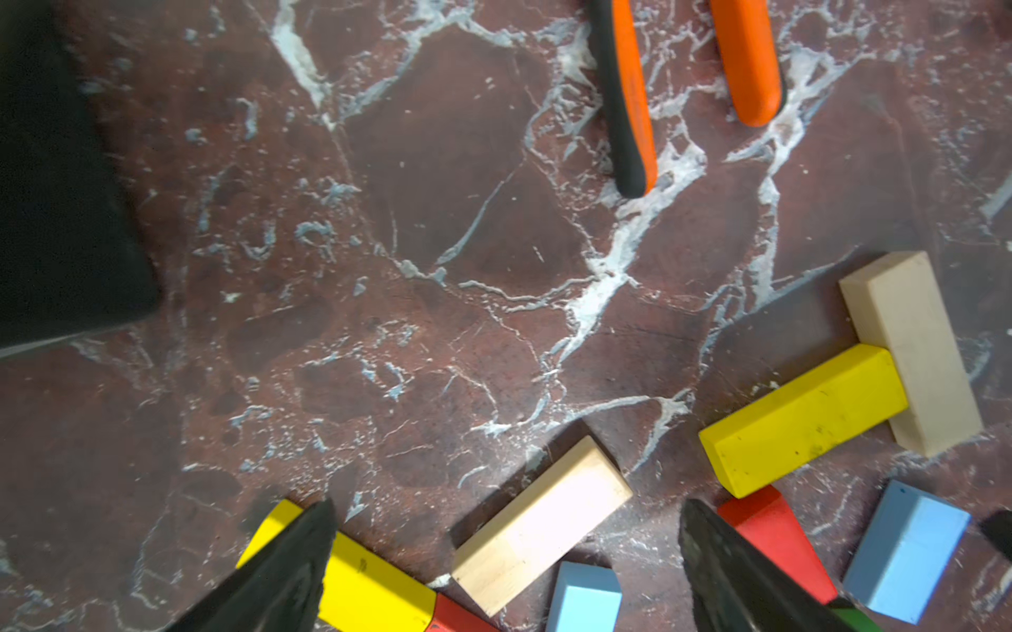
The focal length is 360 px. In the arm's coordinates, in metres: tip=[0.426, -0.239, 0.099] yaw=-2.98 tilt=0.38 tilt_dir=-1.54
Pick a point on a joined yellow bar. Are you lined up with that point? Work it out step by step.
Joined yellow bar: at (848, 393)
Spot straight below the gripper: (497, 408)
Error right in the picture ≈ 0.164 m
Error up in the picture ≈ 0.010 m
Picture right, in the arm's axes = (cos(yaw), sin(yaw)) = (cos(-2.98), sin(-2.98)) = (-0.987, -0.161)
Picture up, in the arm's axes = (-sin(yaw), cos(yaw)) = (0.161, -0.987)
Move = error right × picture right + error up × picture up = 0.164 × (-0.987, -0.161) + 0.010 × (0.161, -0.987) = (-0.160, -0.036) m
Goal = tip + move = (0.426, -0.239) + (-0.160, -0.036) = (0.266, -0.275) m
Length of the move = √((-0.160)² + (-0.036)²) = 0.164 m
Lined up (within 0.02 m)? 0.164 ≥ 0.02, so no
